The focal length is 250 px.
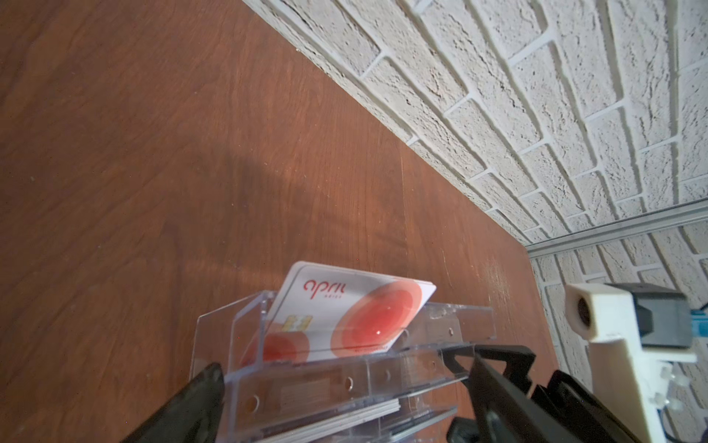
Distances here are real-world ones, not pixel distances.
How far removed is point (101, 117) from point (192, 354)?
148 millimetres

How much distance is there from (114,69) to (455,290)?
433 millimetres

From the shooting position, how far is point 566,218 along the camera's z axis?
628 millimetres

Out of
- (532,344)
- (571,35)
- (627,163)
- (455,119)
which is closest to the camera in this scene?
(571,35)

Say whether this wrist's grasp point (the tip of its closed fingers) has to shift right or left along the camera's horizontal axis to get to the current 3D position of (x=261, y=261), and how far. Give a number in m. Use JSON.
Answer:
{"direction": "left", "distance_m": 0.066}

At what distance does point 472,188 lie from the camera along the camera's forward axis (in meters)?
0.53

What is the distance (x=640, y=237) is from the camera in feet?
1.99

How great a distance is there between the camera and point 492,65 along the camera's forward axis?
32.2 centimetres

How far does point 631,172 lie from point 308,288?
693mm

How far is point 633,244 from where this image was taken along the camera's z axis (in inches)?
24.05

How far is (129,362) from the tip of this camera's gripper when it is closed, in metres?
0.12

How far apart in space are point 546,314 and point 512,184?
0.41m

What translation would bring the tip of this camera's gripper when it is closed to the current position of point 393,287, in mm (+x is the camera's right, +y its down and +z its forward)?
(23, -26, 23)

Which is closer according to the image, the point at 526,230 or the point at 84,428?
the point at 84,428

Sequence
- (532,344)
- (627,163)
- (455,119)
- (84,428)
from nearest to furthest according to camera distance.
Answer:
(84,428), (455,119), (627,163), (532,344)

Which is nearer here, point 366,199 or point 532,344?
point 366,199

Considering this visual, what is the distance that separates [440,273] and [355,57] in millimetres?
300

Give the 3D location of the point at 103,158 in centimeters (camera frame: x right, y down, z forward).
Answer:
(-14.6, -4.1, 14.9)

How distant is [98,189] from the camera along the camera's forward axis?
0.14 m

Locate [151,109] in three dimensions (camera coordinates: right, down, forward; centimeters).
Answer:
(-13.7, -7.9, 17.5)

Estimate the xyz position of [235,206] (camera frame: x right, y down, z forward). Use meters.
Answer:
(-0.087, -0.018, 0.195)

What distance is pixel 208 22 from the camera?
0.23 m

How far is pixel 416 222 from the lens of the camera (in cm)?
36.8

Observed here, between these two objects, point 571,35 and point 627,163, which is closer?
point 571,35

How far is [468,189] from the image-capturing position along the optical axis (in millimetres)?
537

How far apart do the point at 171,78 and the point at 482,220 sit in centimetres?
58.2

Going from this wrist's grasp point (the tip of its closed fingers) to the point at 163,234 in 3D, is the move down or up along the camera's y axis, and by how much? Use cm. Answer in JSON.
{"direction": "up", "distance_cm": 4.8}
